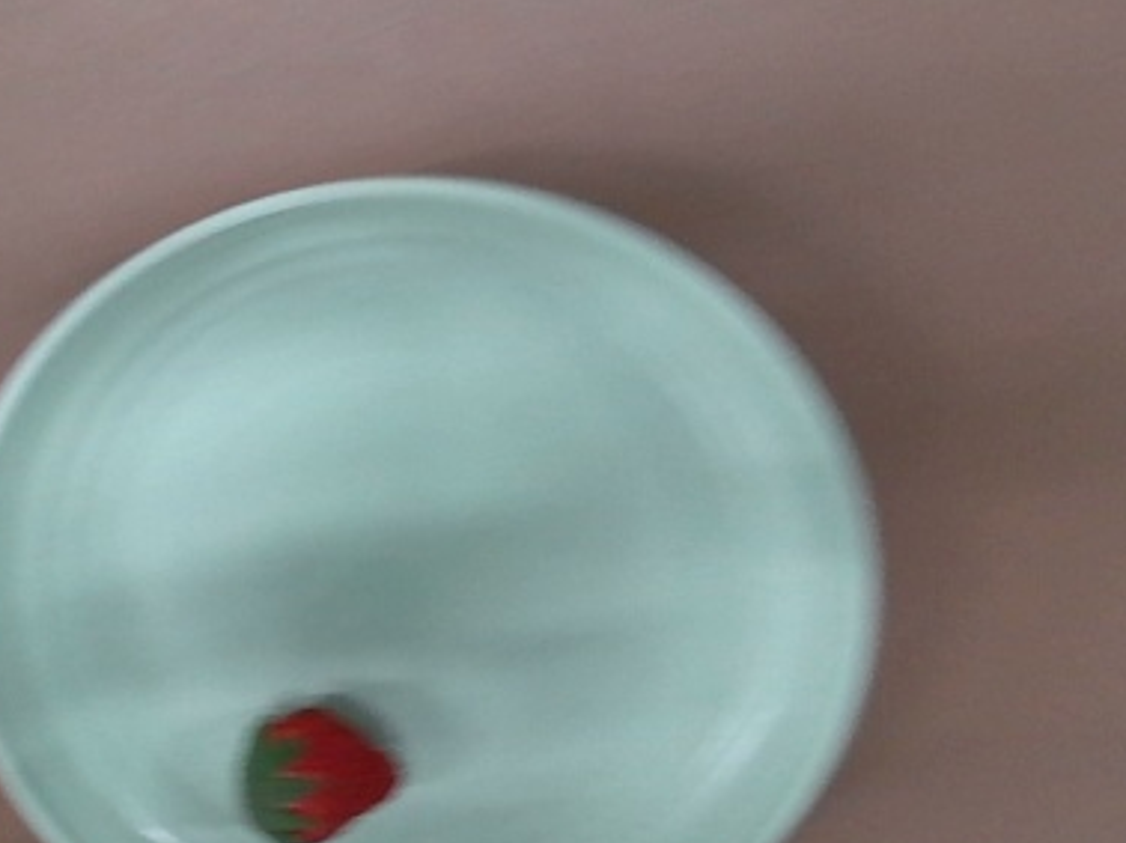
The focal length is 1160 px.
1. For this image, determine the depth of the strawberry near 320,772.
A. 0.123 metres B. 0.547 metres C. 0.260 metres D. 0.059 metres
C.
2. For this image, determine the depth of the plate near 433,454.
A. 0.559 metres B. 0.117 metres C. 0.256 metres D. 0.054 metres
C.
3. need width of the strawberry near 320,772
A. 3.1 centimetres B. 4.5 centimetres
A.
